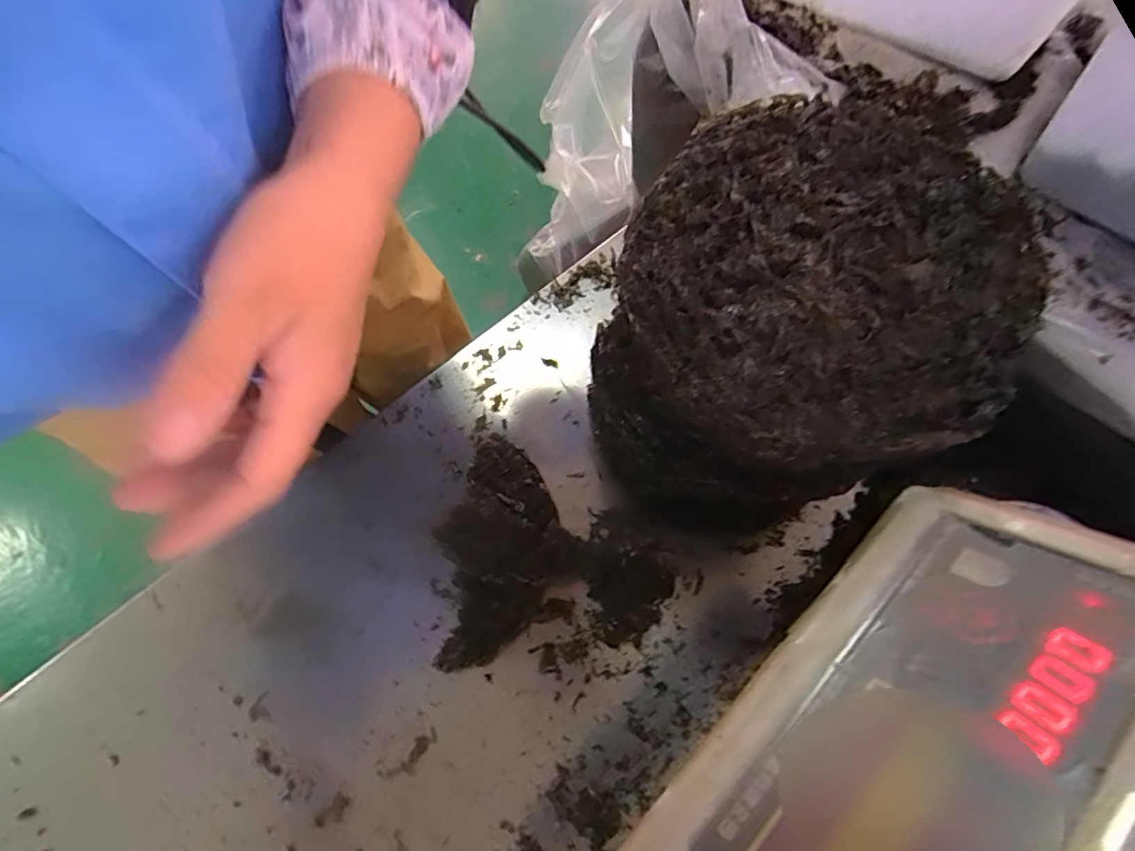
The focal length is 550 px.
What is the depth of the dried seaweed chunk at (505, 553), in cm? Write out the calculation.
Opposite edges: (535, 465), (440, 670)
Real size ≈ 18.1 cm
Size in the image = sqrt((535 - 440)^2 + (670 - 465)^2) = 226 px
Depth = focal length * real size / size in the image = 550 * 18.1 / 226 = 44.0 cm
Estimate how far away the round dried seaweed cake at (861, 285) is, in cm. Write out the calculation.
Opposite edges: (617, 282), (1050, 282)
Real size ≈ 22.9 cm
Size in the image = 1050 - 617 = 433 px
Depth = focal length * real size / size in the image = 550 * 22.9 / 433 = 29.1 cm
